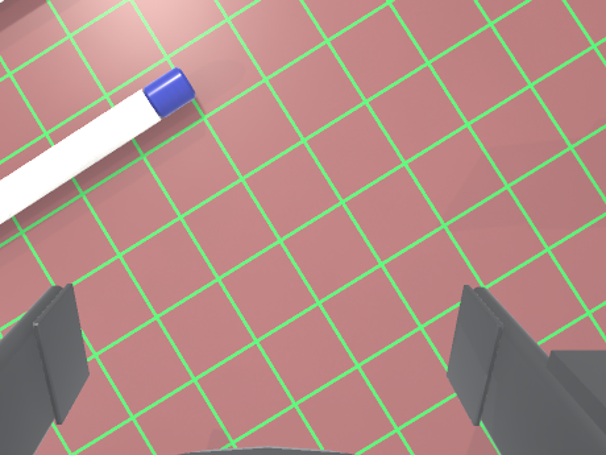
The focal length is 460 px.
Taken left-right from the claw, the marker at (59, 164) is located 6.5 centimetres to the left.
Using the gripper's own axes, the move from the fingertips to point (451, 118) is 6.0 centimetres to the right, 3.3 centimetres up and 7.6 centimetres forward.
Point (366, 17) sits 11.5 centimetres from the gripper's fingertips.
